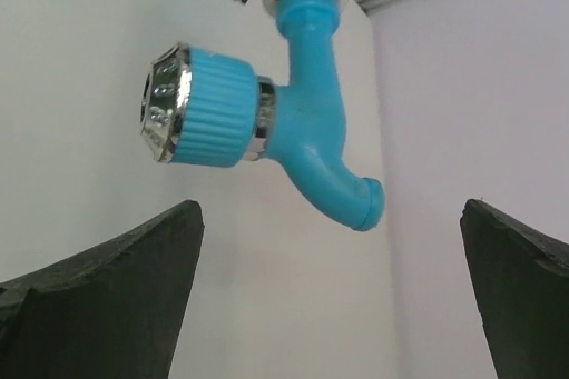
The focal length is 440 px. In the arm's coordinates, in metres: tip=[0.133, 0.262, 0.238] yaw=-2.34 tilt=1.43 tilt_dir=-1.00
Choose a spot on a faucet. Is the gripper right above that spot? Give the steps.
Faucet: pixel (215, 115)
Where the gripper would land: (330, 208)
Gap right in the image: about -0.044 m
Gap up in the image: about 0.019 m
Image right, in the arm's axes = (cos(yaw), sin(yaw)) = (cos(-2.34), sin(-2.34)) = (-0.696, -0.718)
Image up, in the arm's axes = (-sin(yaw), cos(yaw)) = (0.718, -0.696)
Move = gap right * image right + gap up * image up = -0.044 * (-0.696, -0.718) + 0.019 * (0.718, -0.696) = (0.044, 0.018) m
Target = tip + move = (0.133, 0.262) + (0.044, 0.018) = (0.177, 0.280) m
Distance to move = sqrt(0.044^2 + 0.018^2) = 0.048 m
Lined up (within 0.02 m)? 0.048 >= 0.02, so no
